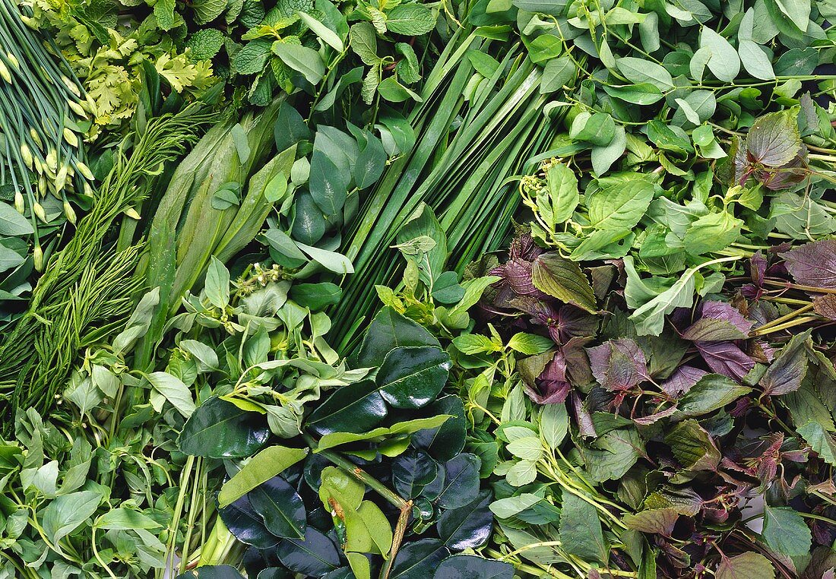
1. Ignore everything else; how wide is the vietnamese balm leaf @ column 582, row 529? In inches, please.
About 1.2in, judging by the image.
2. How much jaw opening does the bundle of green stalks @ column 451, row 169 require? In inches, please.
About 3.8in.
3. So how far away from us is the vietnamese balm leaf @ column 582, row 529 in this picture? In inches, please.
About 22.8in.
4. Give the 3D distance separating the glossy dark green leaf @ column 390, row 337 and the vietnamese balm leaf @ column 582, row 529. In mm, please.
186mm
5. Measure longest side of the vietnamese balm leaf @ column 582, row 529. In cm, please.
My estimate is 5.2cm.
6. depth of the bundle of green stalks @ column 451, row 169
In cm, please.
Looks like 62.3cm.
